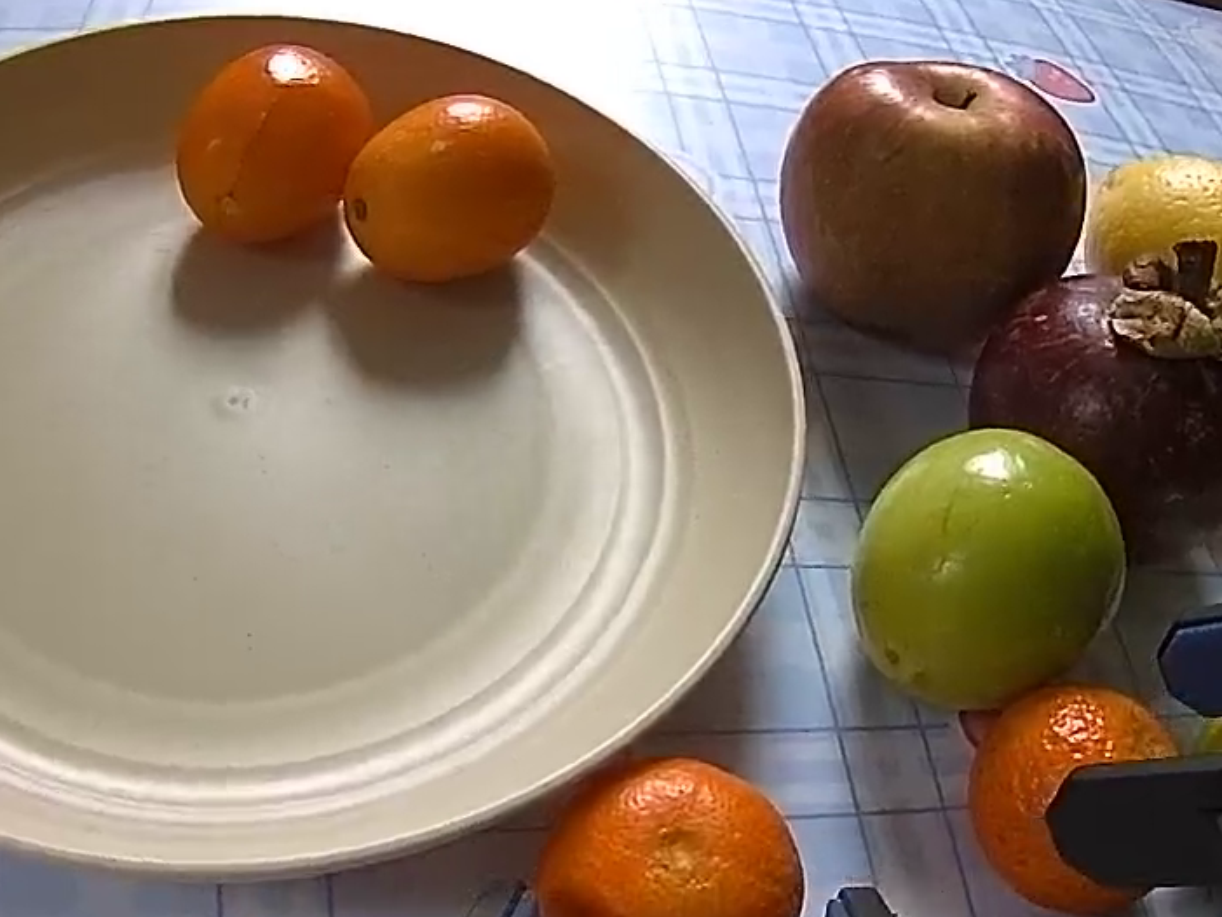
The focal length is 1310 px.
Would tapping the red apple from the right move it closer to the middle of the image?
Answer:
yes
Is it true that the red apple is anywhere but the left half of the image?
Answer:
yes
